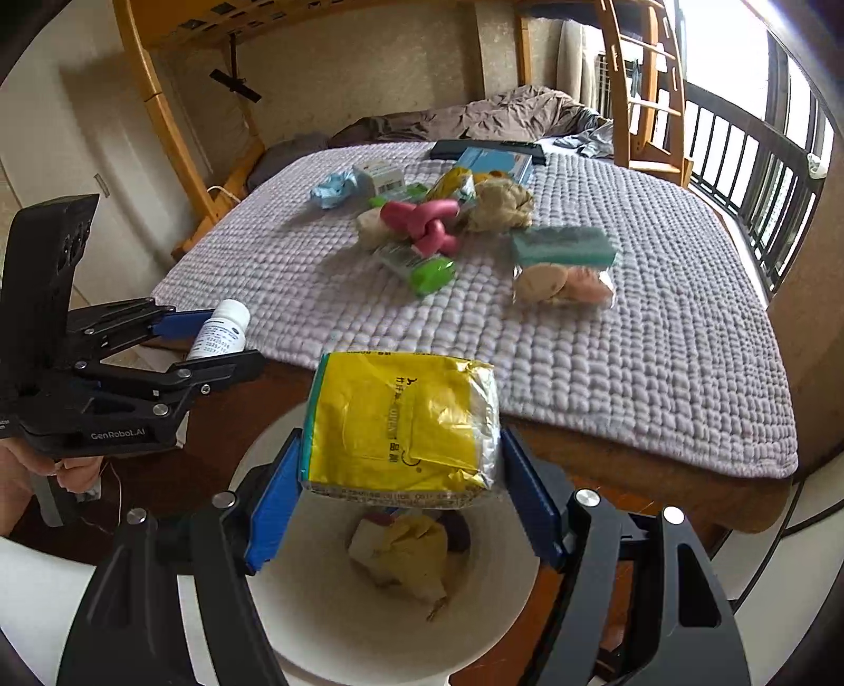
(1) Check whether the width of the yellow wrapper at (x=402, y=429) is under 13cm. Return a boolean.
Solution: true
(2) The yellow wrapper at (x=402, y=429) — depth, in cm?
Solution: 11cm
